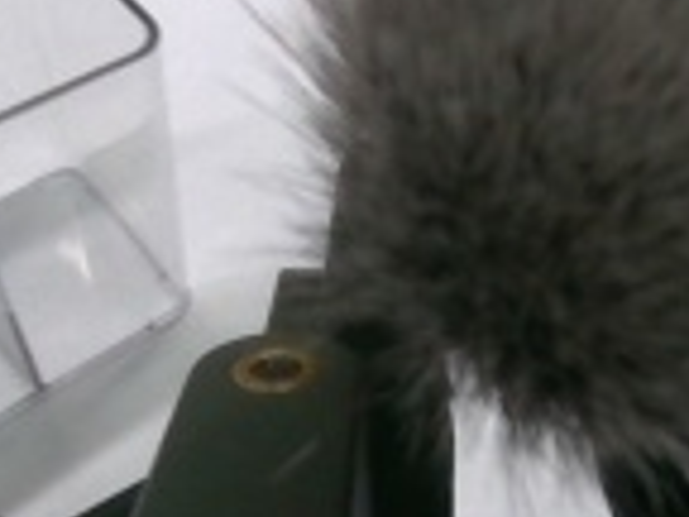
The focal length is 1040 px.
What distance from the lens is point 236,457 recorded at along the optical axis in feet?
0.240

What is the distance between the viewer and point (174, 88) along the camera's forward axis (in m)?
0.305

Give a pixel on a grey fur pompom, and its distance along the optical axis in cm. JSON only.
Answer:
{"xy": [657, 102], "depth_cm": 6.9}

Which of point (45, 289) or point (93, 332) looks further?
point (93, 332)

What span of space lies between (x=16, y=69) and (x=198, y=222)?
0.059 metres

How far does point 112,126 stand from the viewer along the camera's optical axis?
0.197 m

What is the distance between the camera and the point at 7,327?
0.219m

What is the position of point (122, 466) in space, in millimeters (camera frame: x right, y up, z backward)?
(-49, -47, -235)

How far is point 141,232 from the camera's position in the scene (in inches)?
8.91

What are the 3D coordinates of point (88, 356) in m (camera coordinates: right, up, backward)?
(-0.059, -0.023, -0.248)

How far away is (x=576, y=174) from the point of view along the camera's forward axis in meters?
0.071

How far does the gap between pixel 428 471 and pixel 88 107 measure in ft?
0.406

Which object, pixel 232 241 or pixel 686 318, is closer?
pixel 686 318

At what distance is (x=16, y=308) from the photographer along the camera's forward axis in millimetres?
216

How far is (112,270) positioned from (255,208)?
60 millimetres

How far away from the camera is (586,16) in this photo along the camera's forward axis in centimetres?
7.1

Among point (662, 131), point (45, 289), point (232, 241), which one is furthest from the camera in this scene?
point (232, 241)
